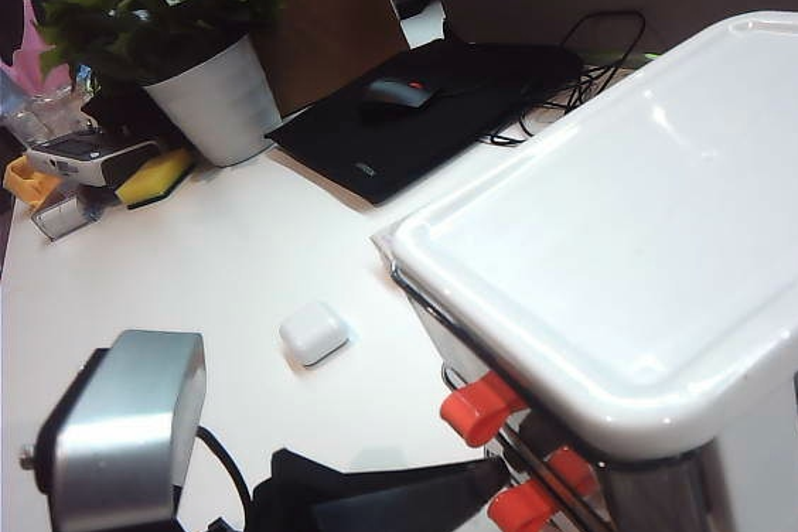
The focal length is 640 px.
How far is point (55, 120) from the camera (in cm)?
114.3
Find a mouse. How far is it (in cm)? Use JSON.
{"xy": [388, 95], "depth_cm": 74.1}
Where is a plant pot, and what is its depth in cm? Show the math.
Pixel: (221, 105)
Edges: (183, 129), (267, 86)
Size in the image = √((267 − 183)² + (129 − 86)²) = 94 px
True size ≈ 13.1 cm
Distance from the camera = focal length × true size ÷ size in the image = 640 × 13.1 ÷ 94 = 89.2 cm
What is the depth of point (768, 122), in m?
0.183
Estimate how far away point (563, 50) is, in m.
0.703
